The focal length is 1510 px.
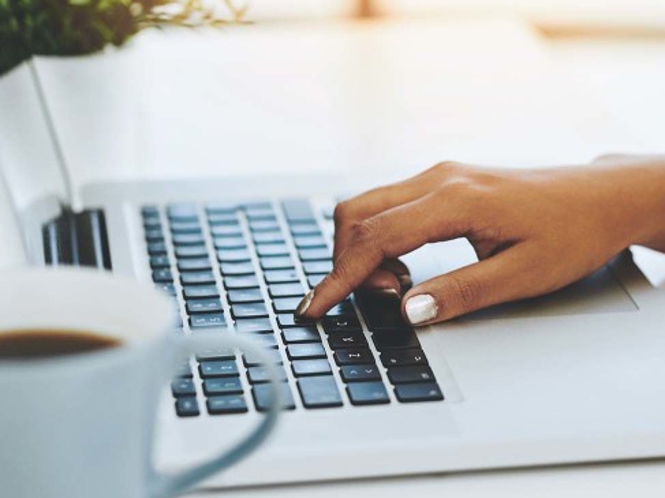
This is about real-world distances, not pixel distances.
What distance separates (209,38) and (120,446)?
4.01ft

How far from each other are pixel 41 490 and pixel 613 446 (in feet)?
0.85

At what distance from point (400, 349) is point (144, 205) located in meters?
0.33

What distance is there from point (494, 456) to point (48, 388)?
23 centimetres

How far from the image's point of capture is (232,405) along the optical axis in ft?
2.23

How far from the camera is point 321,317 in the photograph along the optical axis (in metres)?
0.80

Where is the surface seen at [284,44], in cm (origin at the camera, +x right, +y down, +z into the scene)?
(-5, -22, 165)

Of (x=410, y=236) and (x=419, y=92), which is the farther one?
(x=419, y=92)

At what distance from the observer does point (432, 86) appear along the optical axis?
4.79ft

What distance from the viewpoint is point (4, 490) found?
0.52 metres

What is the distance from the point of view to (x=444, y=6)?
371 cm

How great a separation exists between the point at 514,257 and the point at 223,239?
22 cm

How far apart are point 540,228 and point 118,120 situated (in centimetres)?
53

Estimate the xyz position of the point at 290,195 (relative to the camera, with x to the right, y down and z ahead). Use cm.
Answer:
(-3, -4, 107)

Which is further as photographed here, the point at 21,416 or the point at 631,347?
the point at 631,347

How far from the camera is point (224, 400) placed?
683 mm

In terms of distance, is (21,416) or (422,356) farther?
(422,356)

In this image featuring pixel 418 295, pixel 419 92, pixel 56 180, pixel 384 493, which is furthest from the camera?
pixel 419 92

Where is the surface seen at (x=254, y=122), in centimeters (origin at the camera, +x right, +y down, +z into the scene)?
(-7, -11, 134)

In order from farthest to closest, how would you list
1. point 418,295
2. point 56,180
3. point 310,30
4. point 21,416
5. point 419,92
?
point 310,30, point 419,92, point 56,180, point 418,295, point 21,416

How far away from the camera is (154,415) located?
1.79ft

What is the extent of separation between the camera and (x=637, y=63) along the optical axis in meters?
3.49

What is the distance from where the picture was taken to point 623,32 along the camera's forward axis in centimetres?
372
